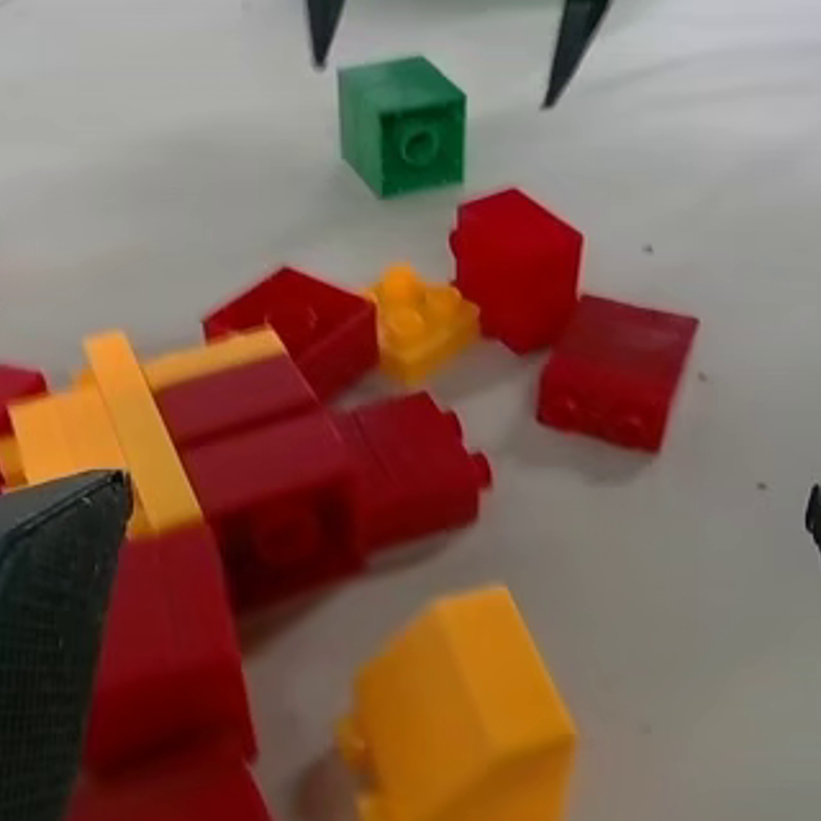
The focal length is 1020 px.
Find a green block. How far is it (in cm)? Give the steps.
Location: (401, 114)
Edge pixels: (402, 60), (402, 193)
Apparent size = 193 - 60 = 133 px
True size ≈ 4.6 cm
Distance = focal length · true size / apparent size = 1020 · 4.6 / 133 = 35.3 cm
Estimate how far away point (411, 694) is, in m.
0.166
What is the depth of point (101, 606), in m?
0.094
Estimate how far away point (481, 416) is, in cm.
25.4
